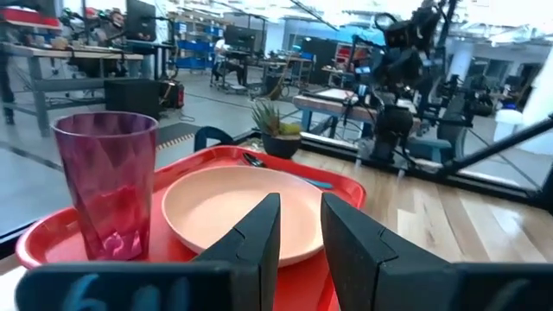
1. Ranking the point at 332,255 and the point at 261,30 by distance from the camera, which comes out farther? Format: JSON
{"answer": "point at 261,30"}
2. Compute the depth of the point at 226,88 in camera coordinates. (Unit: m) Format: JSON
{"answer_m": 5.81}
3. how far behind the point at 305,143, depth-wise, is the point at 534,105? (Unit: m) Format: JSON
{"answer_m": 3.12}
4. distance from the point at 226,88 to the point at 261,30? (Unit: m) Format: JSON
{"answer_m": 1.35}
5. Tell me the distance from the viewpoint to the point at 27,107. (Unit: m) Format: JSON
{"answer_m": 2.89}
